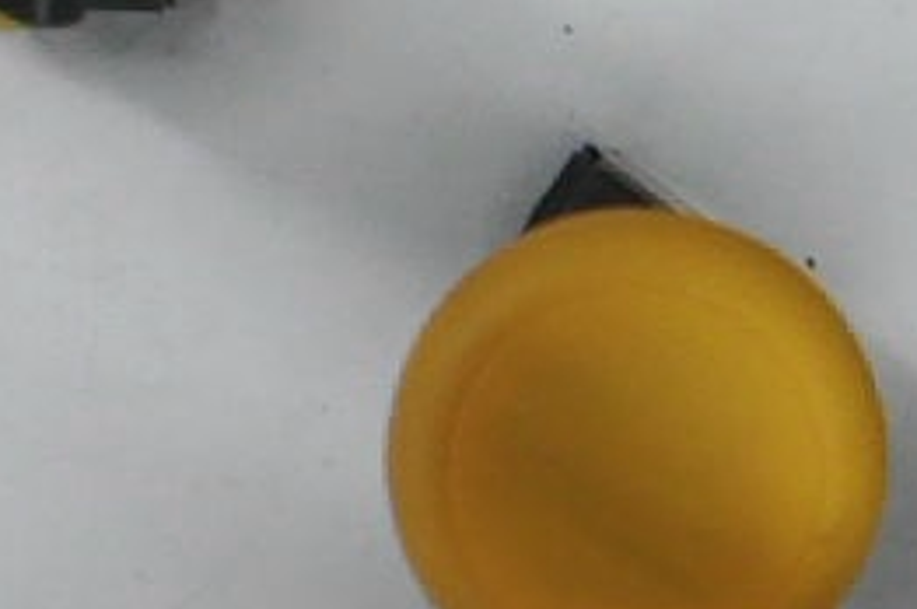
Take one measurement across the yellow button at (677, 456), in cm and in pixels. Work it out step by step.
True span ≈ 3.7 cm
Edges: (390, 456), (883, 456)
Span in the image = 883 - 390 = 493 px
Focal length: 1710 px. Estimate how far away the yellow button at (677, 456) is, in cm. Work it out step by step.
Depth = focal length * true span / span in the image = 1710 * 3.7 / 493 = 12.8 cm
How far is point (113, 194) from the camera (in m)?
0.199
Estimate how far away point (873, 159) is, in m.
0.199
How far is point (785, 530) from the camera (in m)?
0.130
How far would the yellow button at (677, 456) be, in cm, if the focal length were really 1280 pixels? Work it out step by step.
Depth = focal length * true span / span in the image = 1280 * 3.7 / 493 = 9.6 cm
